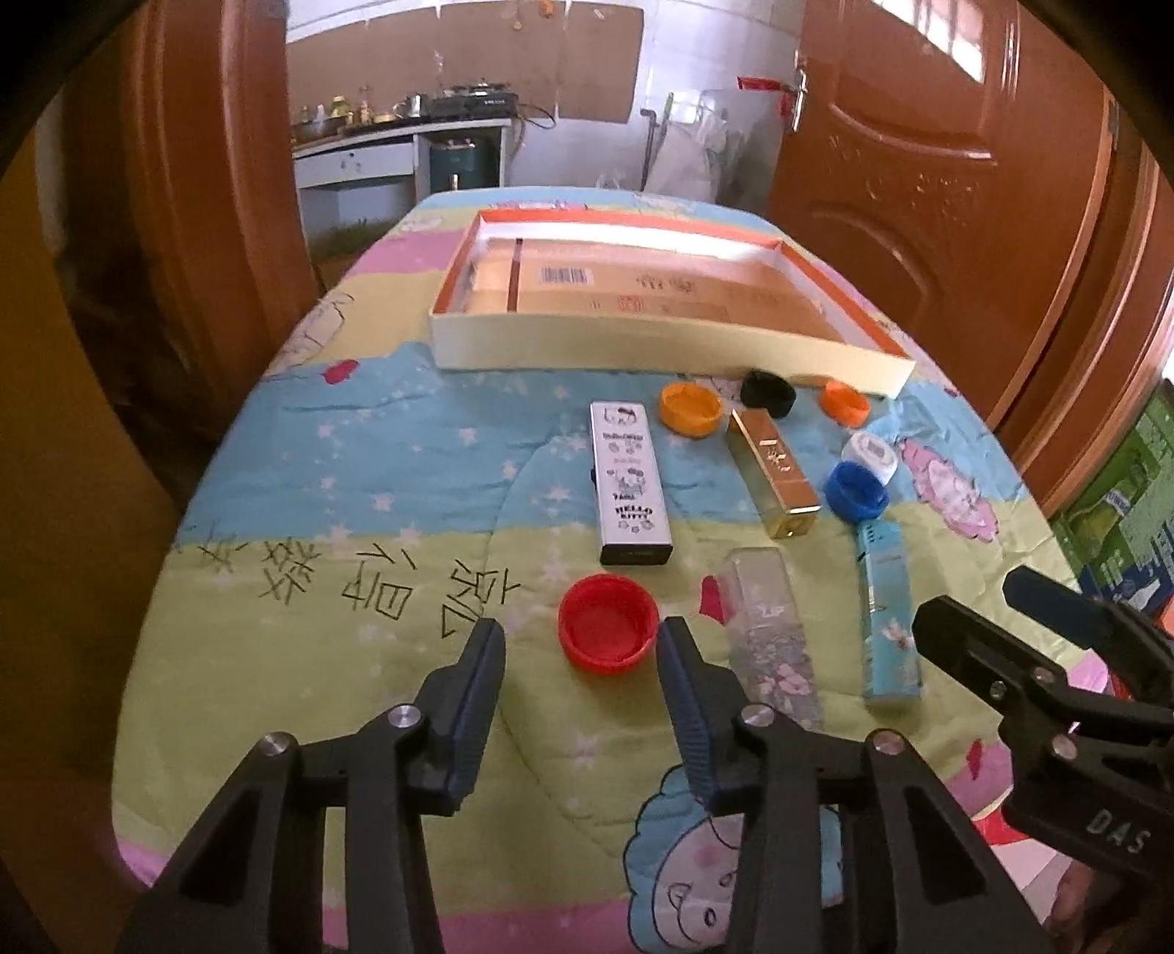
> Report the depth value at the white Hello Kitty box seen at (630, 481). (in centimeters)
around 17.0 centimeters
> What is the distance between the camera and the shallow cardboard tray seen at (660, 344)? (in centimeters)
around 21.9 centimeters
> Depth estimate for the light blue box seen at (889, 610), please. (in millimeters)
around 140 millimeters
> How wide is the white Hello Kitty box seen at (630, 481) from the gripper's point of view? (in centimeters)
around 2.6 centimeters
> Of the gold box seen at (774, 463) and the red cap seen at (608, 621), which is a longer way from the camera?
the gold box
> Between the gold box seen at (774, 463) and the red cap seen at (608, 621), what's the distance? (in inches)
around 3.8 inches
